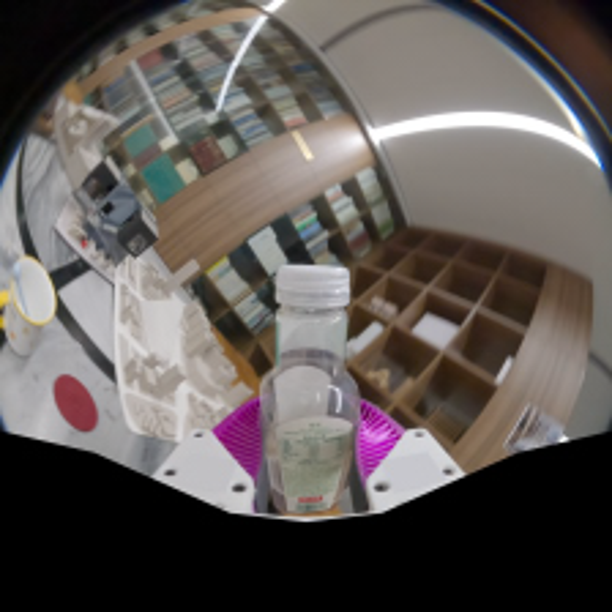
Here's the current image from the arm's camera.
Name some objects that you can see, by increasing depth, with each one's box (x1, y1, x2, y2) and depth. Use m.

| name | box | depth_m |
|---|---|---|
| white plastic tray | [115, 257, 251, 443] | 0.484 |
| teal book | [142, 153, 186, 202] | 1.607 |
| bookshelf | [191, 194, 358, 374] | 2.316 |

